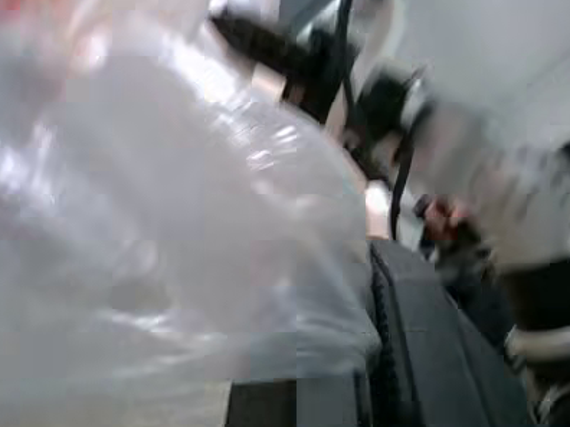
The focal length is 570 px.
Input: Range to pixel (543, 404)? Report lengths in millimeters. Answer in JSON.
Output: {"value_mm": 316}
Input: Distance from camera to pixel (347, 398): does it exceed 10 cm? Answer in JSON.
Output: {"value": false}
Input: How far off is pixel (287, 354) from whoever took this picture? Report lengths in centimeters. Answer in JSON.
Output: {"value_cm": 6.8}
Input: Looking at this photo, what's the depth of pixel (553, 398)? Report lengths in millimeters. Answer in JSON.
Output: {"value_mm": 315}
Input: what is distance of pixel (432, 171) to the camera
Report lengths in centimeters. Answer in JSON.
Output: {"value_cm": 33.7}
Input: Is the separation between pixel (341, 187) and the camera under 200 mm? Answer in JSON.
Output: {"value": true}
